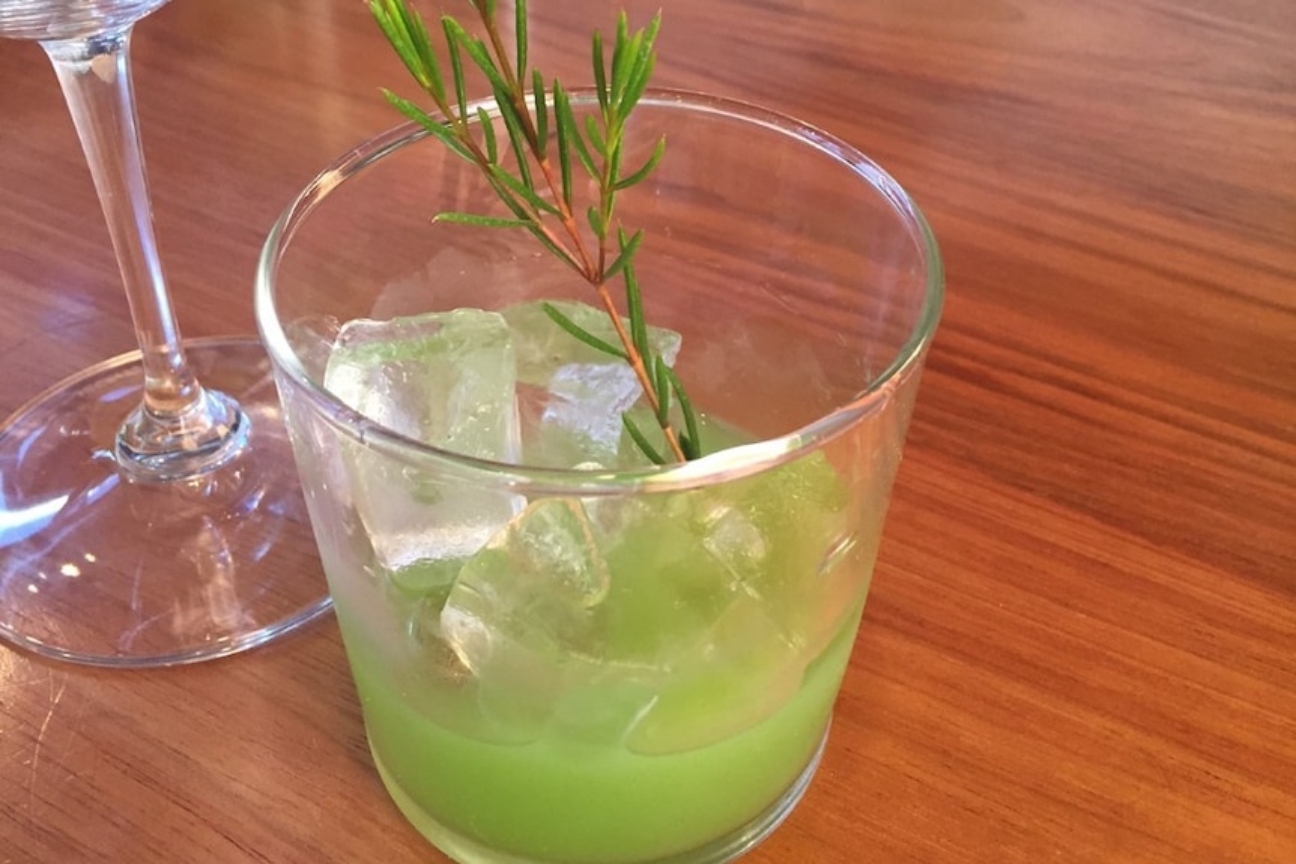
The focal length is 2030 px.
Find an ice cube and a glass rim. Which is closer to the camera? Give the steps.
Ice cube: pixel (433, 412), depth ≈ 27.1 cm
Glass rim: pixel (608, 478), depth ≈ 22.2 cm
Comparison: 22.2 < 27.1
Closer to the camera: glass rim
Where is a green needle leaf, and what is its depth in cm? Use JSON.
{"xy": [456, 63], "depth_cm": 24.7}
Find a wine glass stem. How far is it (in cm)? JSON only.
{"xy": [128, 211], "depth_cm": 32.2}
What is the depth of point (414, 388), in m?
0.270
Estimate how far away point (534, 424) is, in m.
0.293
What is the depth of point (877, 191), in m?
0.274
